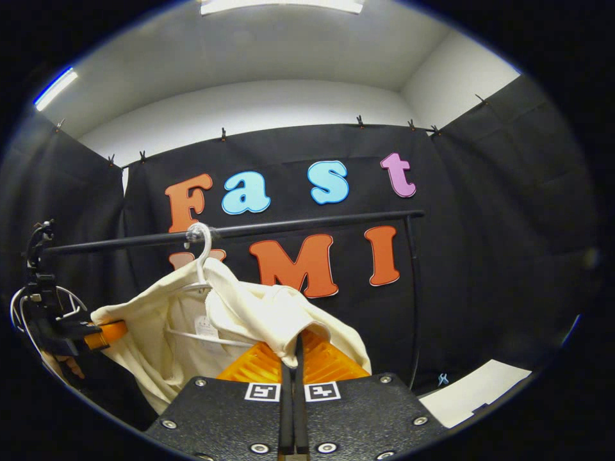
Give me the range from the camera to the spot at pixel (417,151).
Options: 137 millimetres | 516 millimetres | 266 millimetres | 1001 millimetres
1001 millimetres
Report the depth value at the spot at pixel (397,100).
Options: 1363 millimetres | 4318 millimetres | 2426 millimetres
1363 millimetres
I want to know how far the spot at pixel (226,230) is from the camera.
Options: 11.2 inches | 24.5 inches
11.2 inches
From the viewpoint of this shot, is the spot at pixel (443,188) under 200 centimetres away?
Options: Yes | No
Yes
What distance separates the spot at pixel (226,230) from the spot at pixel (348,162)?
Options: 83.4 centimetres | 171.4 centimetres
83.4 centimetres
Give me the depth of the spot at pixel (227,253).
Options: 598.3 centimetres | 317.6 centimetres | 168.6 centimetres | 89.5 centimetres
89.5 centimetres
